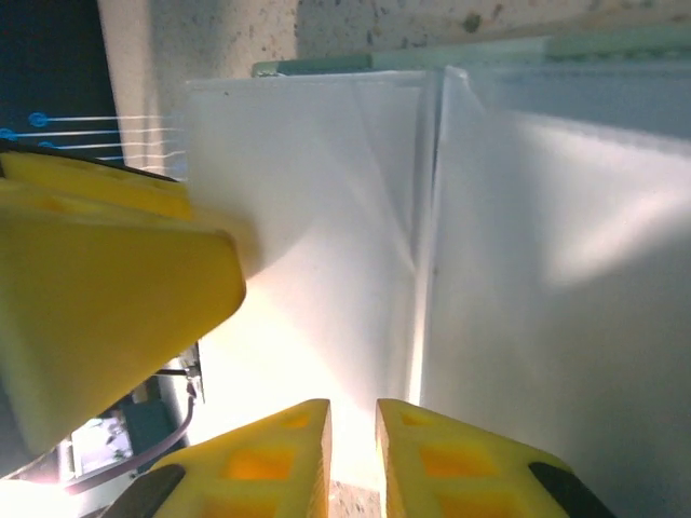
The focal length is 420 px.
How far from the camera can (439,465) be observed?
71mm

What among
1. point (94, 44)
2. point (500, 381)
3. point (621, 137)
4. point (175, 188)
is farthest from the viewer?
point (94, 44)

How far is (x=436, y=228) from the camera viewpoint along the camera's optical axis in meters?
0.08

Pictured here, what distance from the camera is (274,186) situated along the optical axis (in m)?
0.10

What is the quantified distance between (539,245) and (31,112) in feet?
2.17

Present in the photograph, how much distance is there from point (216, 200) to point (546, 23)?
74mm

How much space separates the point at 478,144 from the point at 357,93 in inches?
1.05

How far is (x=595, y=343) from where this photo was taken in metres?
0.06

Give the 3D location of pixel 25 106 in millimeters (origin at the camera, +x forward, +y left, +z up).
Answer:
(527, 405, 198)

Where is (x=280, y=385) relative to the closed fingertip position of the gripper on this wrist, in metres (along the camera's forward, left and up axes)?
(0.018, 0.019, 0.002)

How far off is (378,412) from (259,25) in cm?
13.3

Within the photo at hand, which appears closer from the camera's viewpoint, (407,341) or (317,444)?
(317,444)

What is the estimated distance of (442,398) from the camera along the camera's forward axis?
0.296 feet

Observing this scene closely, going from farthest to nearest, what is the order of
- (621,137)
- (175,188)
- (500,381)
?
(175,188) → (500,381) → (621,137)

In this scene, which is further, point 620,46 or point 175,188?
point 175,188

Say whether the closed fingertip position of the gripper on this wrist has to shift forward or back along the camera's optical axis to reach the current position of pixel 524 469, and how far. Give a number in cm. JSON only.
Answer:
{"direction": "back", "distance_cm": 3.2}

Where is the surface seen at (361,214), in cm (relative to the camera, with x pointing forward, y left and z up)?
(9.0, -0.3, 1.0)

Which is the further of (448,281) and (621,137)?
(448,281)

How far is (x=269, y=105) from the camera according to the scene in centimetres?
9.0

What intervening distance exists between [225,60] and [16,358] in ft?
0.53

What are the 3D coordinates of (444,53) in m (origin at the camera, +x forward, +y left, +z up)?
(0.079, -0.018, 0.040)

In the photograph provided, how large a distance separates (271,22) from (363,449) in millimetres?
133

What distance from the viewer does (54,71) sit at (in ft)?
1.72

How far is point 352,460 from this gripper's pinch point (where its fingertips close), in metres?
0.03

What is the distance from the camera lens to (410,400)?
0.322ft

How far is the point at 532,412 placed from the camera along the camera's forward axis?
73mm

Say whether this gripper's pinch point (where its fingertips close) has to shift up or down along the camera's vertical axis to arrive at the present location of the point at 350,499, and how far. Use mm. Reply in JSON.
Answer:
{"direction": "down", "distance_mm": 55}
